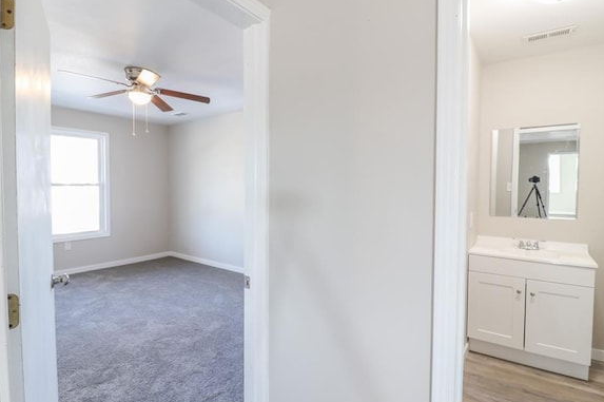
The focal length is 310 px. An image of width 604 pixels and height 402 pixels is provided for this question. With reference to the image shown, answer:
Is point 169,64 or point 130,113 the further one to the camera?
point 130,113

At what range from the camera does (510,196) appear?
2909 millimetres

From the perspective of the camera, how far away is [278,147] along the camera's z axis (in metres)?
1.45

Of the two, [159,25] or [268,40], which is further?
[159,25]

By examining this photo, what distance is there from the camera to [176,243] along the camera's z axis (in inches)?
244

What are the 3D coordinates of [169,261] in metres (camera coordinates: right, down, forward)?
(-2.50, 1.13, 5.88)

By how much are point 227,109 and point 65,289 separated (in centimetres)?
337

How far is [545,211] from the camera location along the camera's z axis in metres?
2.78

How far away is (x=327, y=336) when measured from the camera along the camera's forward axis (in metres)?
1.33

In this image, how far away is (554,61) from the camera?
2.67 m

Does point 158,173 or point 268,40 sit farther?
point 158,173

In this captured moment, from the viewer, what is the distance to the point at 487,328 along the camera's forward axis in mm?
2584

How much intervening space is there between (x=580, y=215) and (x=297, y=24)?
2.82m

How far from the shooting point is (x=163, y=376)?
2.32 m

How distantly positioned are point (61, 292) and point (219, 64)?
3.55 m

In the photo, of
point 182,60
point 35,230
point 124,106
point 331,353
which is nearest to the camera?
point 35,230

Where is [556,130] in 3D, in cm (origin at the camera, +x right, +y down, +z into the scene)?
(221, -61, 272)

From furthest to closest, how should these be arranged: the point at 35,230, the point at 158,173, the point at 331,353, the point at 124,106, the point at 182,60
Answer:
1. the point at 158,173
2. the point at 124,106
3. the point at 182,60
4. the point at 331,353
5. the point at 35,230

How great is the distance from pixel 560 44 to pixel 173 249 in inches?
251

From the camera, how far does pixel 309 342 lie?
1.38 meters

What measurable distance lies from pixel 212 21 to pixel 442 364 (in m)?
2.46

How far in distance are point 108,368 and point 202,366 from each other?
0.73 m

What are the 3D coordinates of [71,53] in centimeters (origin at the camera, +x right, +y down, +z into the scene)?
(-203, -130, 276)
